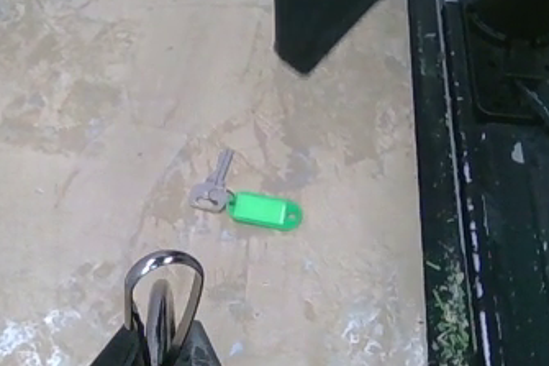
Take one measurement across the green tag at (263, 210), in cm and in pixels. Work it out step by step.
Real size ≈ 4.7 cm
Opposite edges: (228, 203), (300, 219)
Size in the image = √((300 - 228)² + (219 - 203)²) = 74 px
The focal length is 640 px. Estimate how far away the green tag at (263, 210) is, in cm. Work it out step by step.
Distance = focal length × real size / size in the image = 640 × 4.7 / 74 = 40.6 cm
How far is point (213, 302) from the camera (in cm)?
38.2
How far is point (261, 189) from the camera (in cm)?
42.5
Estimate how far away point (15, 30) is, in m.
0.515
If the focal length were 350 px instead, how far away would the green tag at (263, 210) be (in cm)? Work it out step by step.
Distance = focal length × real size / size in the image = 350 × 4.7 / 74 = 22.2 cm
